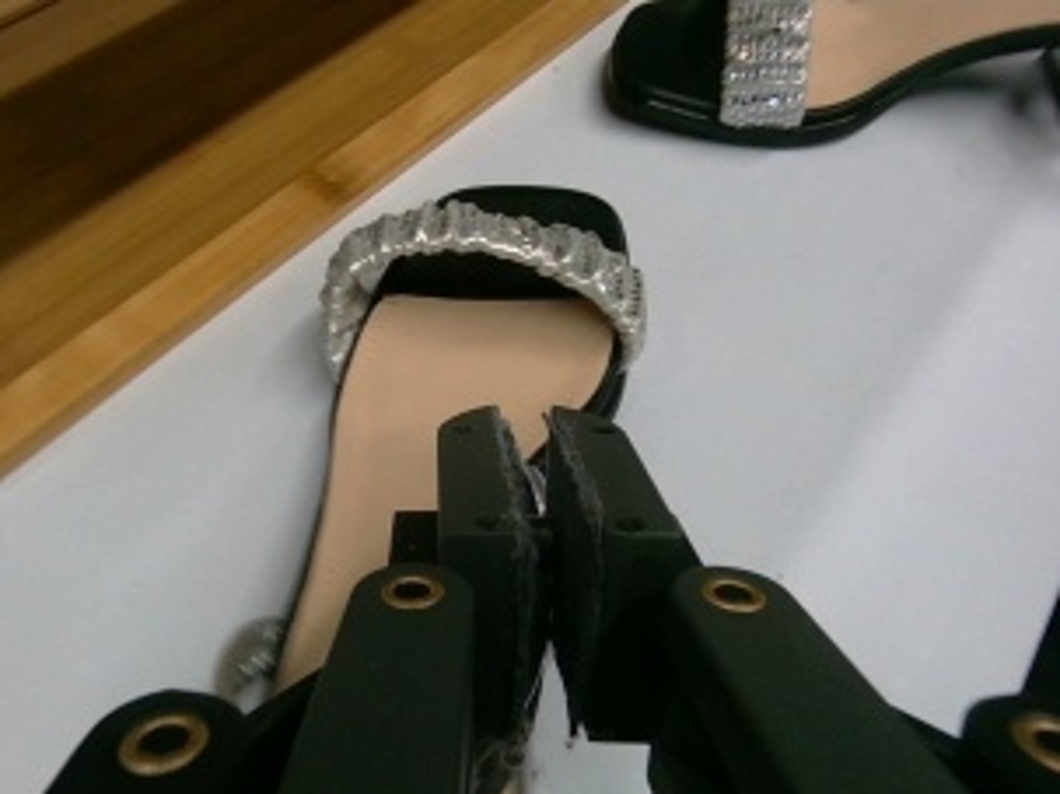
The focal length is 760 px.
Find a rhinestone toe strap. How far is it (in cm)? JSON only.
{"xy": [764, 71], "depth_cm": 28.6}
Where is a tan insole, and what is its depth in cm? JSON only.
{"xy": [876, 36], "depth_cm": 31.3}
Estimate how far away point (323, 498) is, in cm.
21.1
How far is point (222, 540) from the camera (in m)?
0.222
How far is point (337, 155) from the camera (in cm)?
29.7
